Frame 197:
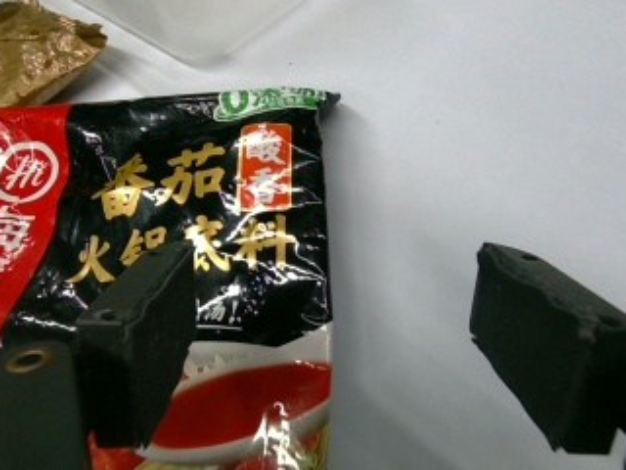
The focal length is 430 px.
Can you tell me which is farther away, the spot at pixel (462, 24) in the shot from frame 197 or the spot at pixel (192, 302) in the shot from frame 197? That would be the spot at pixel (462, 24) in the shot from frame 197.
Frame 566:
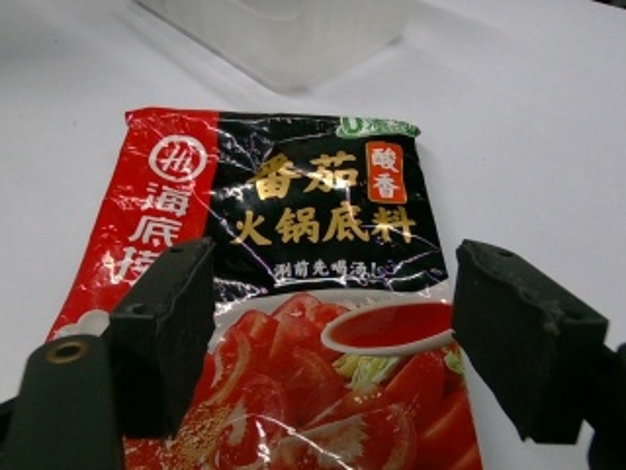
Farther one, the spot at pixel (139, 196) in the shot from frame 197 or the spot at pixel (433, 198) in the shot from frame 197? Farther: the spot at pixel (433, 198) in the shot from frame 197
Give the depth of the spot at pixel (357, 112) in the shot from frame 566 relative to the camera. About 26.6 cm from the camera.
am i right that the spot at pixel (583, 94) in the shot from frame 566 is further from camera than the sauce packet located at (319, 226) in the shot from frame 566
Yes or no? yes
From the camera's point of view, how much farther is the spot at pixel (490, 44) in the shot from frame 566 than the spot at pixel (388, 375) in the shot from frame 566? The spot at pixel (490, 44) in the shot from frame 566 is farther by 18.9 cm.
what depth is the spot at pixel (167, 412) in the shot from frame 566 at I'd estimate 7.0 cm.
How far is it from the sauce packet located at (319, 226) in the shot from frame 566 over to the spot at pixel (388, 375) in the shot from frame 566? Roughly 6.7 cm in a straight line.
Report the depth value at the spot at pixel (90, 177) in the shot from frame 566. Approximately 22.7 cm.
